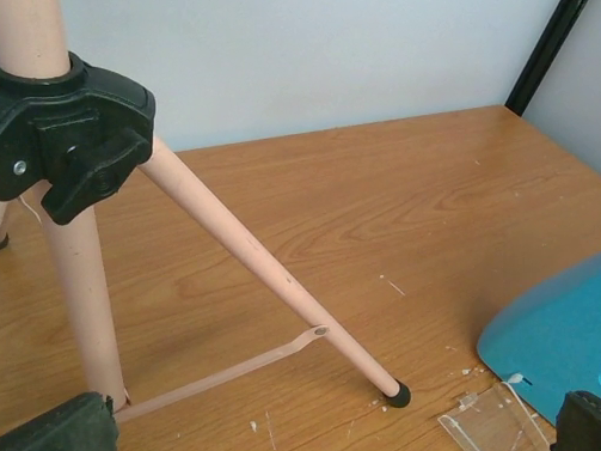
- Pushing the stand at 40,117 rightward: does that bring it nearer the image centre?
- yes
- To centre the leg at 165,168 in view, should the wrist camera pan right or left?
- left
- To drop the stand at 40,117 out of the shot soonest, which way should the camera pan, left or right?
- right
